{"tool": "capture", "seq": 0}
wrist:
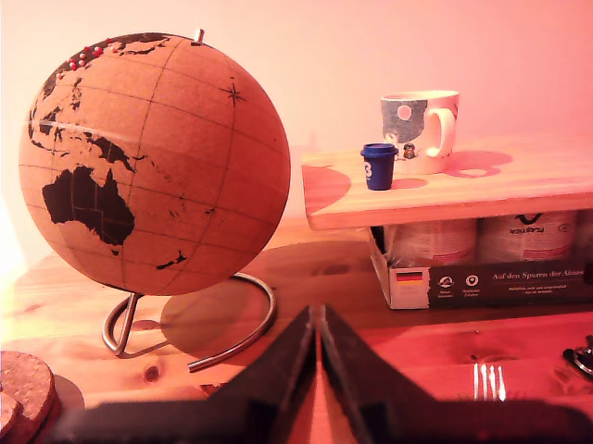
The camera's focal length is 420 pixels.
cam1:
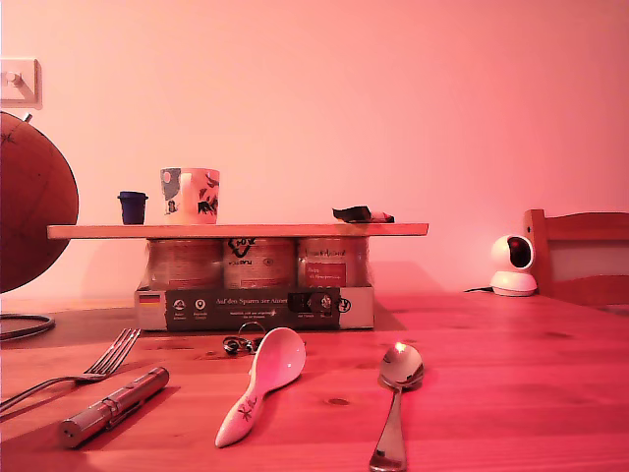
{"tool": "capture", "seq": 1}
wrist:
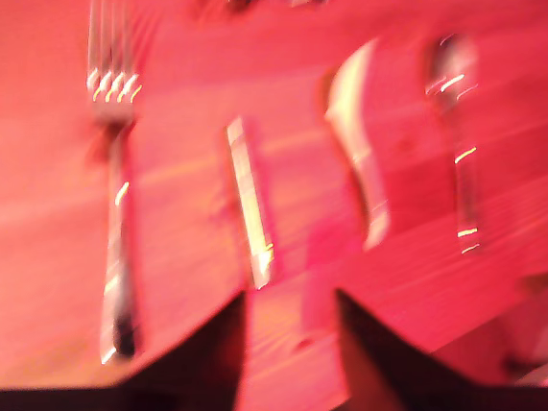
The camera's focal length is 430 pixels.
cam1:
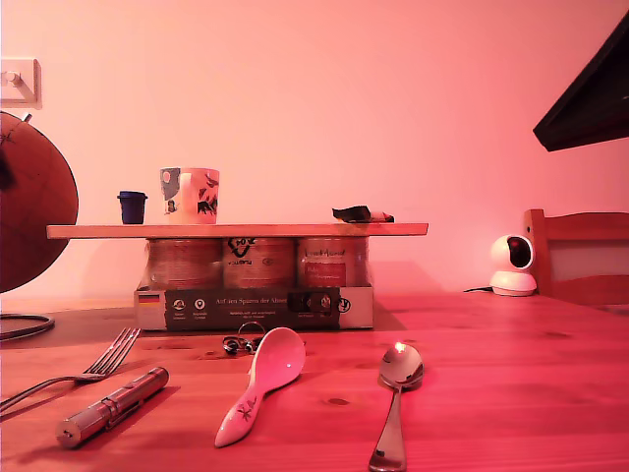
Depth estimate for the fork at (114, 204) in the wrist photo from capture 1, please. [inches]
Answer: Around 10.6 inches.
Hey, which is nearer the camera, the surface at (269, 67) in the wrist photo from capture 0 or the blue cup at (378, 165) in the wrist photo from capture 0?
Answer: The blue cup at (378, 165) in the wrist photo from capture 0.
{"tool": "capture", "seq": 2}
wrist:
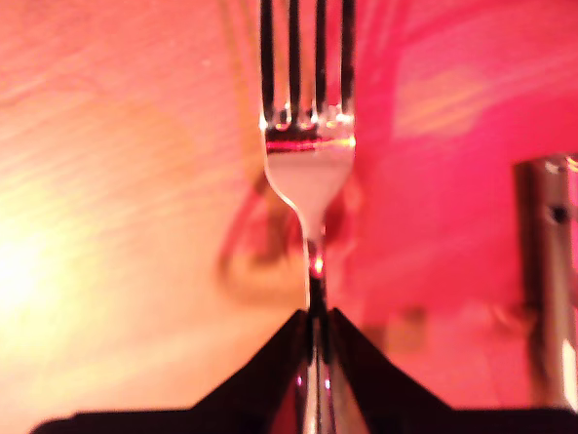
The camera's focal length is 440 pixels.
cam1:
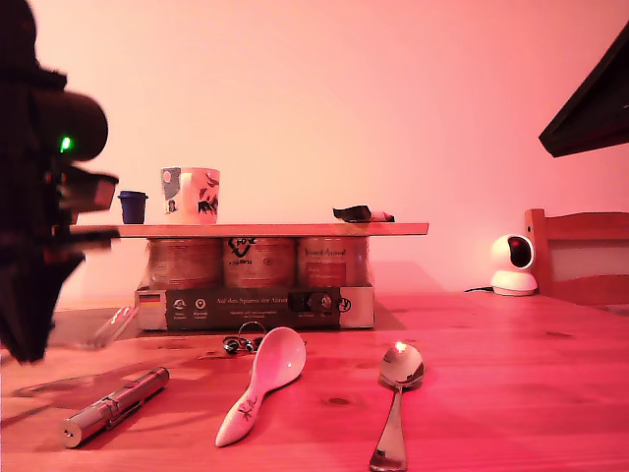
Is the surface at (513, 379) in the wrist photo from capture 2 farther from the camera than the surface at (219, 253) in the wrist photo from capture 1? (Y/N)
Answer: N.
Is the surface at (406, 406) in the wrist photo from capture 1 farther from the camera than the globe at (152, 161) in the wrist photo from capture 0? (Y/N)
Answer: N.
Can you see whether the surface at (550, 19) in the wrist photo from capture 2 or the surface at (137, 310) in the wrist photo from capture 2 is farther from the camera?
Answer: The surface at (137, 310) in the wrist photo from capture 2.
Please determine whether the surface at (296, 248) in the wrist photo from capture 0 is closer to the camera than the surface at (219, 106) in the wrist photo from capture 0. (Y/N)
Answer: N.
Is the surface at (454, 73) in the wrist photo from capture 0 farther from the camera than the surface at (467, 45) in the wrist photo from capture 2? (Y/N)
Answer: Y.
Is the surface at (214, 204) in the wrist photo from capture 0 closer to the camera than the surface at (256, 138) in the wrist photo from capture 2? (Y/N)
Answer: N.
